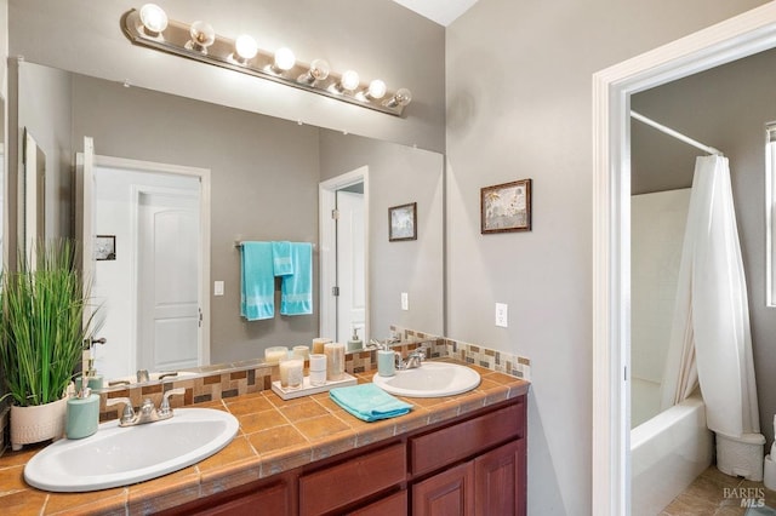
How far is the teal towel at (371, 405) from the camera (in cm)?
137.6
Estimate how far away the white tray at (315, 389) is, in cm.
152.3
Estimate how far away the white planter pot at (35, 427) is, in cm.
103.8
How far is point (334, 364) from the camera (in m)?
1.649
